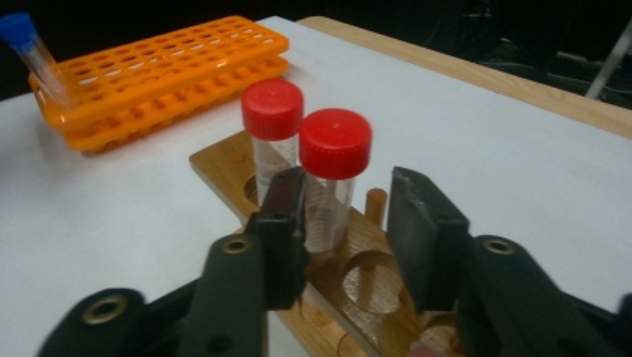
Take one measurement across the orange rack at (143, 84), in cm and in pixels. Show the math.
Physical size: about 23.8 cm
Edge pixels: (45, 119), (281, 36)
Size in pixels = sqrt((281 - 45)^2 + (119 - 36)^2) = 250 px
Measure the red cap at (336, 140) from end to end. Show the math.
Physical size: about 1.7 cm
Edge pixels: (336, 109), (336, 179)
Size in pixels = 179 - 109 = 70 px
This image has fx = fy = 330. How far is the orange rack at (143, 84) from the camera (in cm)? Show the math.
Depth = focal length * physical size / size in pixels = 330 * 23.8 / 250 = 31.4 cm
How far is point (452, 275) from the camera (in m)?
0.073
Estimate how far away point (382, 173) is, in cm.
26.6
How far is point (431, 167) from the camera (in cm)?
26.8
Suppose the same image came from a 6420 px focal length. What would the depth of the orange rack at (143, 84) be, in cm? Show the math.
Depth = focal length * physical size / size in pixels = 6420 * 23.8 / 250 = 611.2 cm
